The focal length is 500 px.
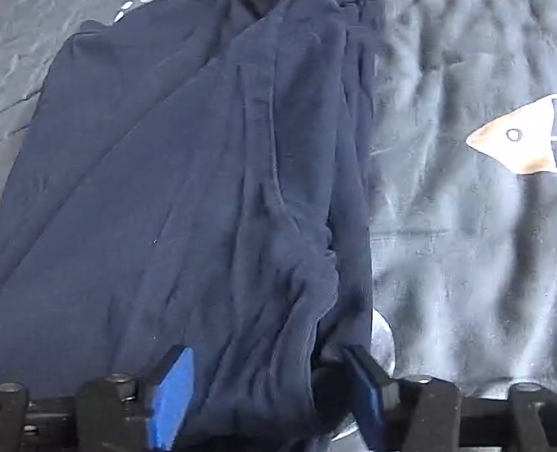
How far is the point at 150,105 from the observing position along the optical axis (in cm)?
28.7

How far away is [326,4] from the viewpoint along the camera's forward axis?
27.6cm

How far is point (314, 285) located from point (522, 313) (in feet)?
0.28

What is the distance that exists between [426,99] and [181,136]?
13.3 centimetres

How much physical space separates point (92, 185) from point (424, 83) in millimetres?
187

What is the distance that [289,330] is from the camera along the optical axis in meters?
0.16

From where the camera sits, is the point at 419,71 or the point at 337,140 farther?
the point at 419,71

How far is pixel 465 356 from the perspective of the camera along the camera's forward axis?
17.9 cm

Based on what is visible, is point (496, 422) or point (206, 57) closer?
point (496, 422)

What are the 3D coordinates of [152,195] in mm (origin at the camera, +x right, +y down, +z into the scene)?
(-55, -14, 214)

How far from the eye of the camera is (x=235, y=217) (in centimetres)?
19.8

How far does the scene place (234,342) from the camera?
169 millimetres

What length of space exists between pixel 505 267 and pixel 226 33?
8.55 inches

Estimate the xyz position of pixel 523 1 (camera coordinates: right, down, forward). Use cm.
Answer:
(15.9, -14.7, 27.3)

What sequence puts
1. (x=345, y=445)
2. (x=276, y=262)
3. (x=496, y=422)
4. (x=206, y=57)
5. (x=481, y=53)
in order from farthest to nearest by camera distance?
(x=206, y=57) > (x=481, y=53) > (x=276, y=262) > (x=345, y=445) > (x=496, y=422)

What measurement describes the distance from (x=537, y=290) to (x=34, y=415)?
0.18 m

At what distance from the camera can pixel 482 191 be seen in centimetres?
21.7

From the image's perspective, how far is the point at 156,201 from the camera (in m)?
0.21

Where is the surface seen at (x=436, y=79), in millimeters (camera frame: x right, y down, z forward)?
(90, -84, 267)

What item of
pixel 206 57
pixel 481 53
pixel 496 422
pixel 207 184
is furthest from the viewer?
pixel 206 57

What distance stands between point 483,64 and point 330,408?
0.685ft

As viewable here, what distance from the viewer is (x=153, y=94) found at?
29.2 cm

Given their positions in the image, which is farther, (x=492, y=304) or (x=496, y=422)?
(x=492, y=304)
